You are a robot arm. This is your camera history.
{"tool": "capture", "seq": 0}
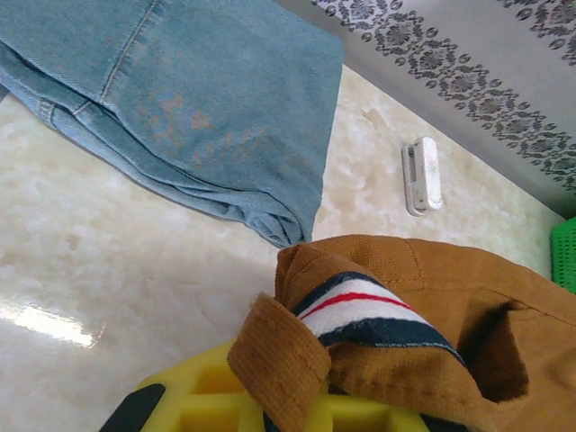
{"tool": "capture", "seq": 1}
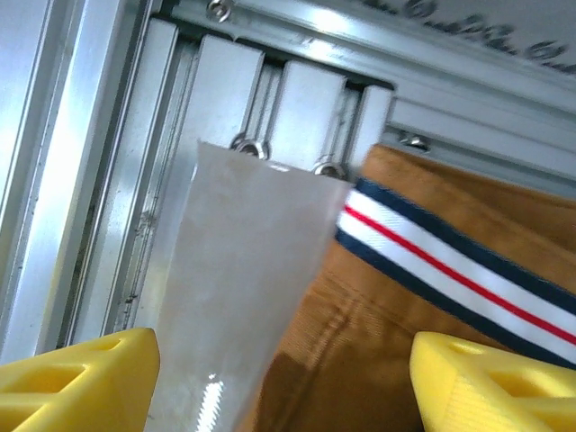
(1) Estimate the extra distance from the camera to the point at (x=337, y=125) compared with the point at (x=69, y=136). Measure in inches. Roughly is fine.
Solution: 1 inch
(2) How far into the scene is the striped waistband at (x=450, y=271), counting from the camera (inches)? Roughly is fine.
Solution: 4 inches
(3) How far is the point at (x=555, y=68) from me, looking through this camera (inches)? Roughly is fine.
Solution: 6 inches
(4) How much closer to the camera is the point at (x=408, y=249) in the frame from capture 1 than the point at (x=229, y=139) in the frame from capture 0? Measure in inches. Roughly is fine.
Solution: 10 inches
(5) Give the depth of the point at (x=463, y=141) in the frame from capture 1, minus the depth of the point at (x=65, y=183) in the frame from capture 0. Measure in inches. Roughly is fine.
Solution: -7 inches
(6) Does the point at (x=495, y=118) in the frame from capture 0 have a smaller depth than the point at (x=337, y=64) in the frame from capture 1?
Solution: No
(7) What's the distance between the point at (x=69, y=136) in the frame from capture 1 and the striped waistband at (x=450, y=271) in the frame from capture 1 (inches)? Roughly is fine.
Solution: 4 inches
